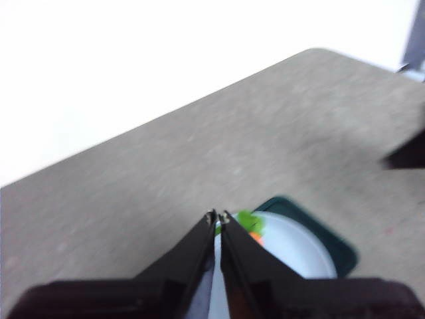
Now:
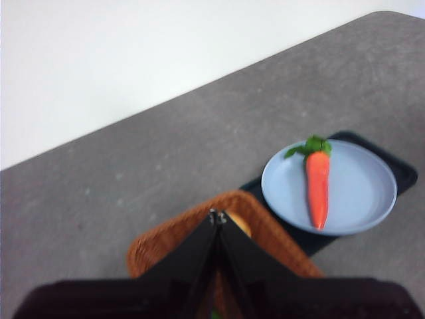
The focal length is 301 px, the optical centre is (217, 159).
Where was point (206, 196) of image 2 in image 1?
hidden
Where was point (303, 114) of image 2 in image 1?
[236, 172]
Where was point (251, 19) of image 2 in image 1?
[179, 60]
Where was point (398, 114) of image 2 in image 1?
[334, 173]
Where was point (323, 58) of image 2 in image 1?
[258, 100]
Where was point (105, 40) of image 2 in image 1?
out of view
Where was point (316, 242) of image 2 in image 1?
out of view
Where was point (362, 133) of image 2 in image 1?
[298, 197]
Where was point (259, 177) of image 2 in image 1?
hidden
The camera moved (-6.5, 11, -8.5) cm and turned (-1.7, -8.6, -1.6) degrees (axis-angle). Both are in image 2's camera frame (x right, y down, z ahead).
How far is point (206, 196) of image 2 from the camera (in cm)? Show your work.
Match in image 1: hidden, so can't triangulate
Depth ≈ 54.1 cm
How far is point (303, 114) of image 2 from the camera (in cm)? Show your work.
Match in image 1: (236, 172)
Lens distortion: small
Without the rotation = (236, 172) rotated by (1.7, 8.6, 1.6) degrees = (282, 164)
Parallax in y = 164 - 114 = 50 px
Pixels from centre = 164 - 159 = 5 px
Depth = (focal length · move down - pixels from centre · move ahead) / parallax = (301 · 11 - 5 · (-8.5)) / 50 = (3311 - (-42.5)) / 50 = 3353.5 / 50 = 67.1 cm
